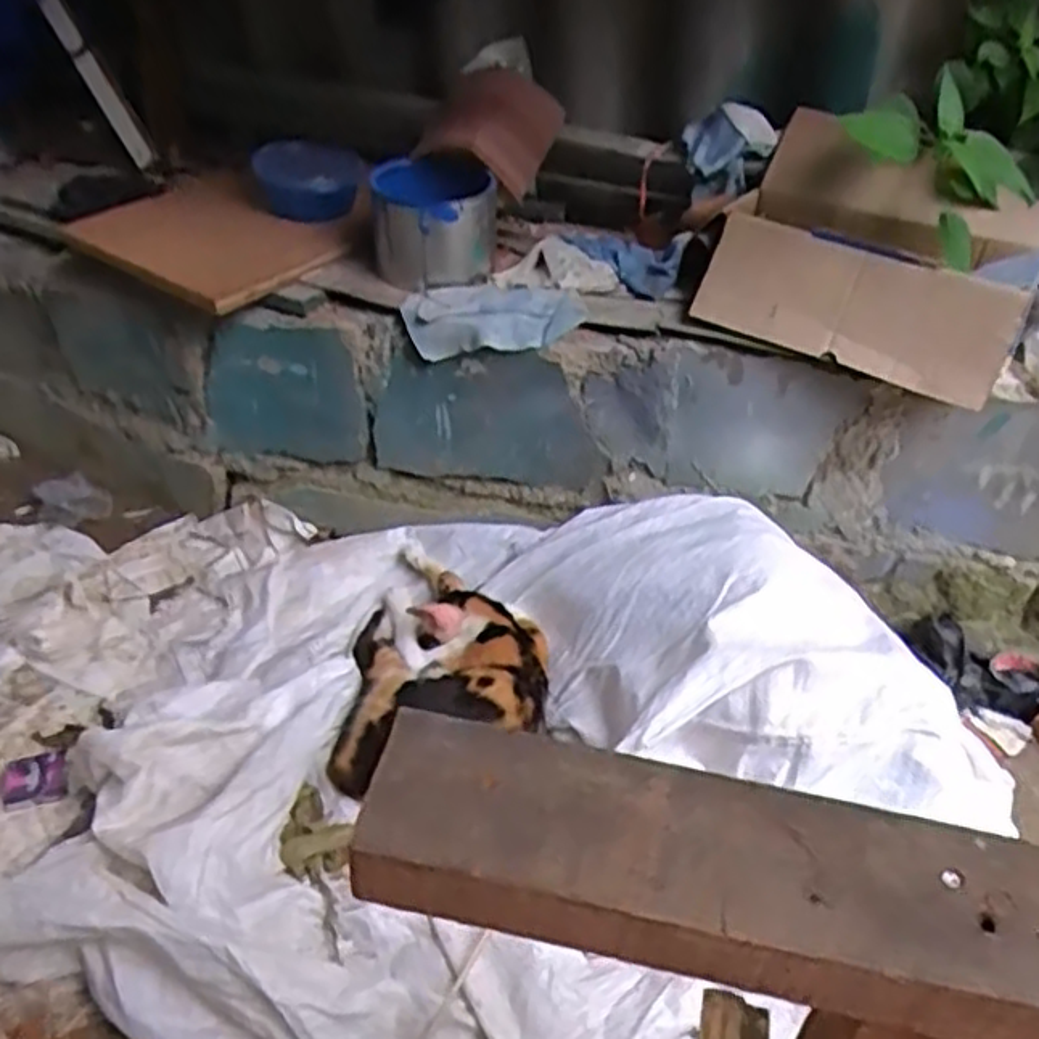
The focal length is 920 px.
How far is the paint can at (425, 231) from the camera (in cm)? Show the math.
Edges: (433, 155), (433, 287)
Physical span ~ 16.8 cm
Span in pixels = 287 - 155 = 132 px
Distance from the camera = focal length * physical span / span in pixels = 920 * 16.8 / 132 = 117.1 cm
